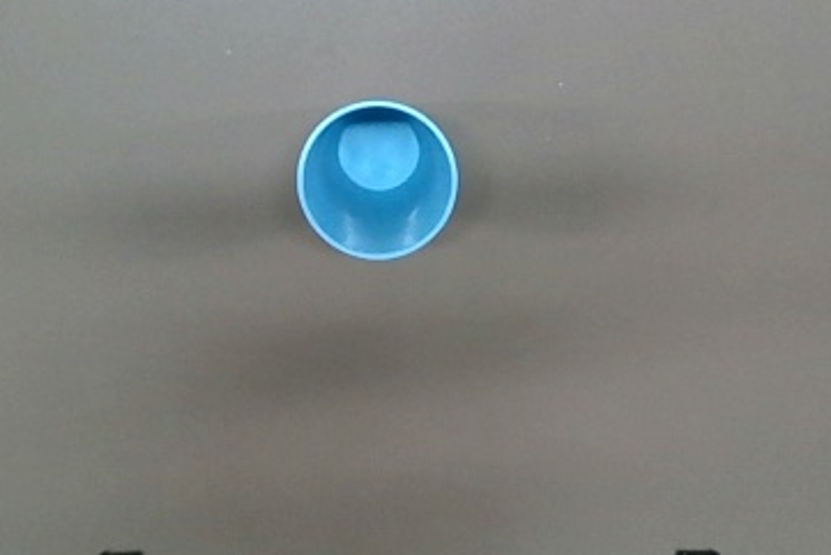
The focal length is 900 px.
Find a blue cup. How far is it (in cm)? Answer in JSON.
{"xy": [378, 166], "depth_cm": 53.0}
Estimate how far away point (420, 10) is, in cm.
51.3
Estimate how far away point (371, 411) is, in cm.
57.4
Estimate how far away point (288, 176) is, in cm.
53.0
